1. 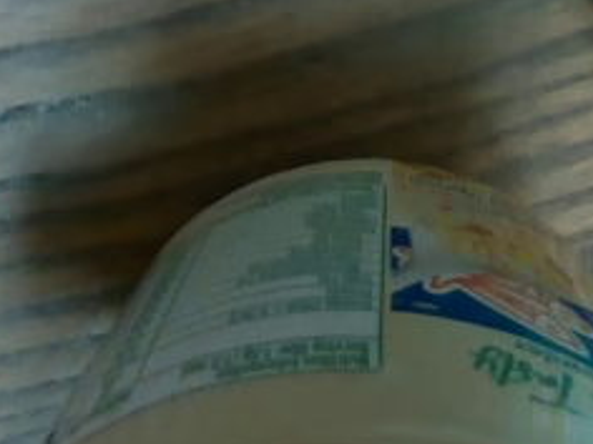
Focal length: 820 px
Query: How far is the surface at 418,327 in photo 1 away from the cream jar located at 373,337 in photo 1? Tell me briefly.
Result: Looks like 0.4 cm.
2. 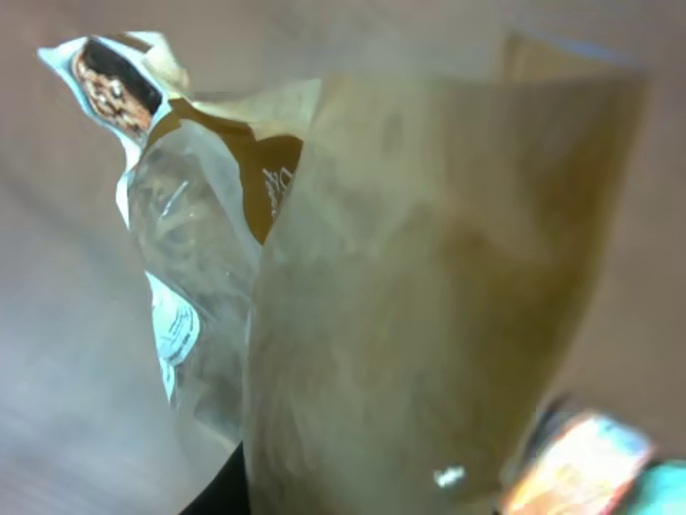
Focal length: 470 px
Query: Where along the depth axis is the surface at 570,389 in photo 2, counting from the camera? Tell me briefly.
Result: Approximately 27.5 cm.
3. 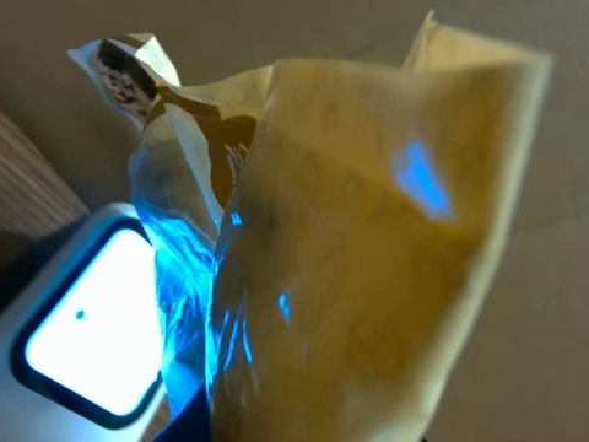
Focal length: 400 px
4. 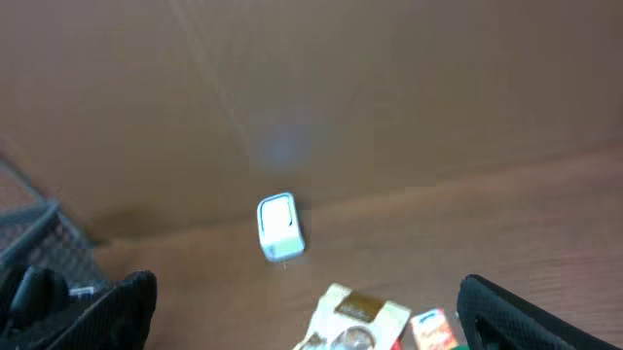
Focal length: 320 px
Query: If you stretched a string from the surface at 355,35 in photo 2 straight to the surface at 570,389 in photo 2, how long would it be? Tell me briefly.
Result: Just about 23.6 cm.
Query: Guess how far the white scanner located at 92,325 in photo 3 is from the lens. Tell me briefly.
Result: Maybe 16.9 cm.
